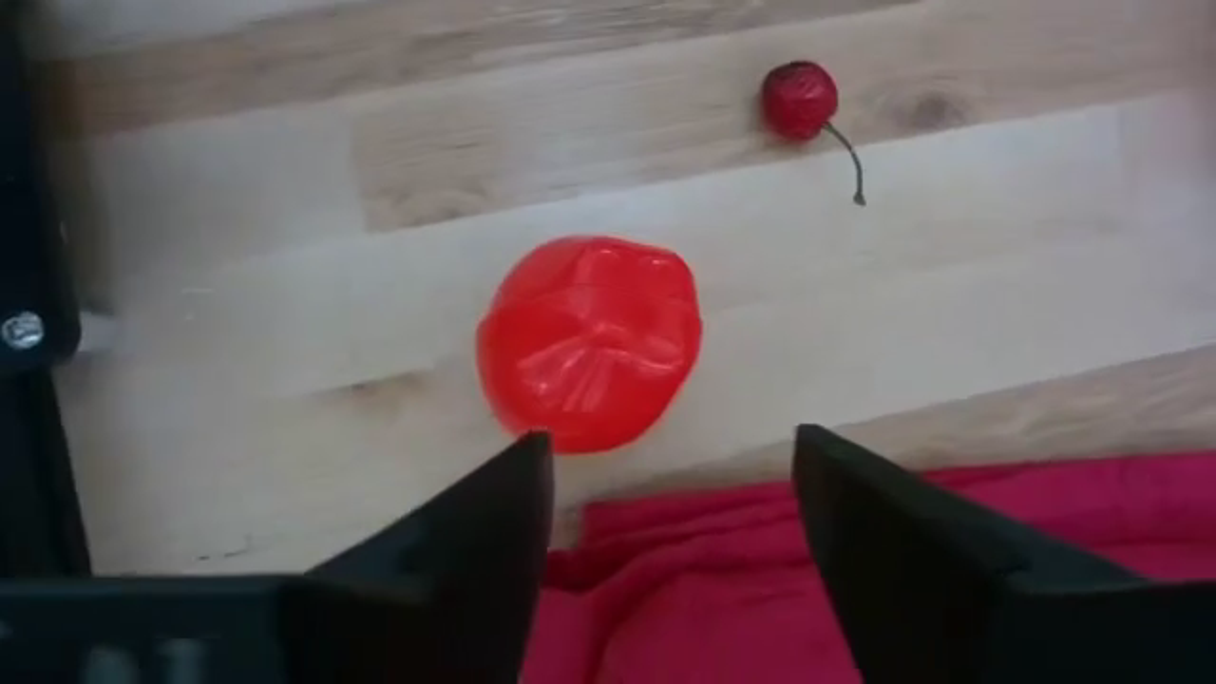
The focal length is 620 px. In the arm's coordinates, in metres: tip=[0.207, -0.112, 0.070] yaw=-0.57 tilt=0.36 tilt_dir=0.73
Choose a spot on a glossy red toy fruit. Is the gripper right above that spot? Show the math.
Glossy red toy fruit: pixel (589, 331)
Where the gripper would land: (642, 428)
Gap right in the picture: about -0.012 m
Gap up in the picture: about 0.023 m
Picture right, in the arm's axes = (cos(yaw), sin(yaw)) = (cos(-0.57), sin(-0.57)) = (0.842, -0.540)
Picture up, in the arm's axes = (-sin(yaw), cos(yaw)) = (0.540, 0.842)
Move = gap right * picture right + gap up * picture up = -0.012 * (0.842, -0.540) + 0.023 * (0.540, 0.842) = (0.002, 0.026) m
New position = tip + move = (0.207, -0.112) + (0.002, 0.026) = (0.209, -0.086) m
Distance to move = sqrt(0.002^2 + 0.026^2) = 0.026 m
Lined up (within 0.02 m)? 0.026 >= 0.02, so no
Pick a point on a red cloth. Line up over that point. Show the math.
Red cloth: pixel (681, 599)
Where the gripper would land: (642, 428)
Gap right in the picture: about 0.016 m
Gap up in the picture: about -0.055 m
Picture right, in the arm's axes = (cos(yaw), sin(yaw)) = (cos(-0.57), sin(-0.57)) = (0.842, -0.540)
Picture up, in the arm's axes = (-sin(yaw), cos(yaw)) = (0.540, 0.842)
Move = gap right * picture right + gap up * picture up = 0.016 * (0.842, -0.540) + (-0.055) * (0.540, 0.842) = (-0.016, -0.055) m
New position = tip + move = (0.207, -0.112) + (-0.016, -0.055) = (0.191, -0.167) m
Distance to move = sqrt((-0.016)^2 + (-0.055)^2) = 0.057 m
Already lined up (within 0.02 m)? 0.057 >= 0.02, so no
